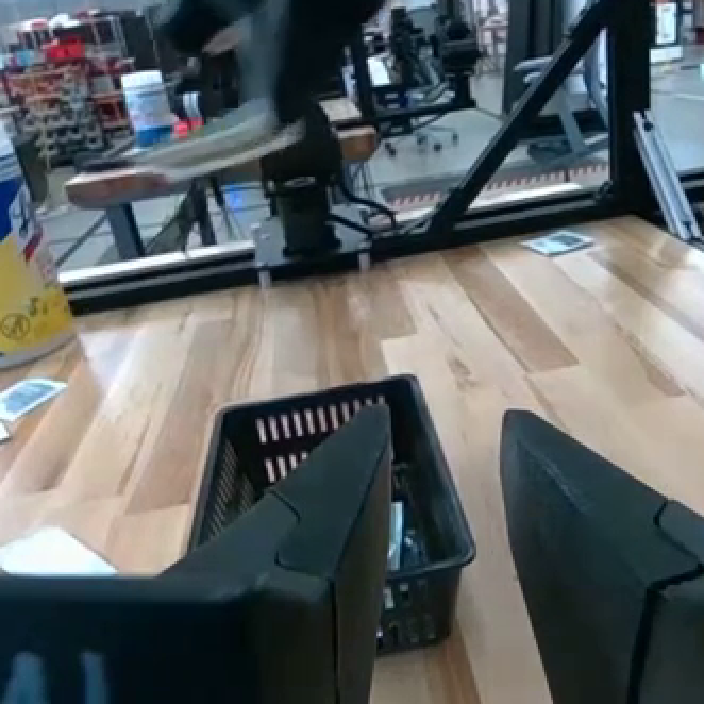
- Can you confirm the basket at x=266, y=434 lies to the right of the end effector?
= nope
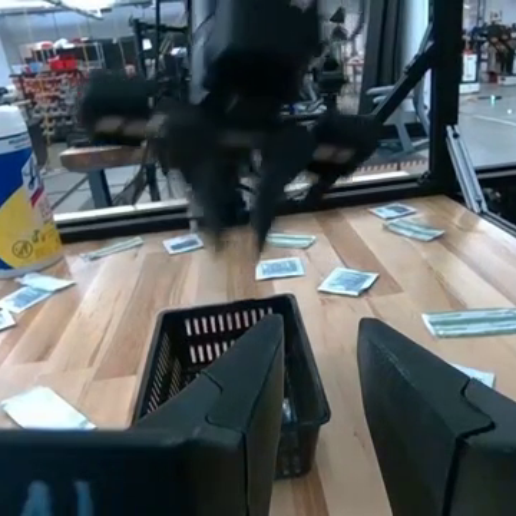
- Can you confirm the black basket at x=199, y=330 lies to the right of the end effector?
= nope
